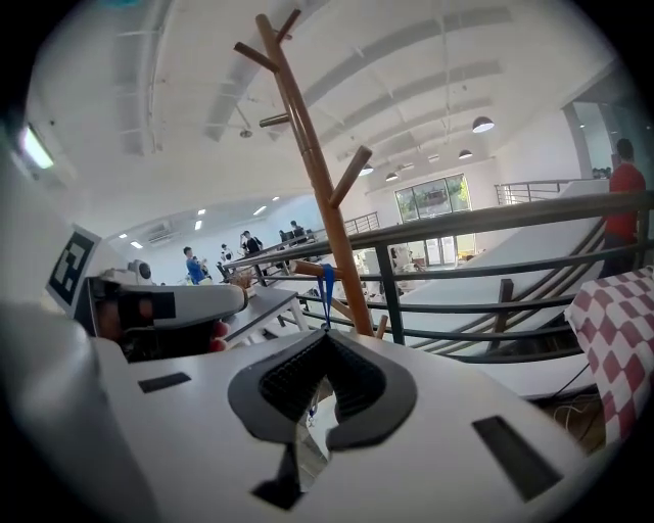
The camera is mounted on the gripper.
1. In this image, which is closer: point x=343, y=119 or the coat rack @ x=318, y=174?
the coat rack @ x=318, y=174
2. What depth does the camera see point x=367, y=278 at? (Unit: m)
0.808 m
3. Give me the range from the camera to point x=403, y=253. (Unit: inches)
257.6 in
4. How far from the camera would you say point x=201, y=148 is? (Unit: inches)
87.2 in
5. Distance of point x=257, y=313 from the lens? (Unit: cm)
87.0 cm
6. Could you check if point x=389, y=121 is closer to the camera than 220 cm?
no
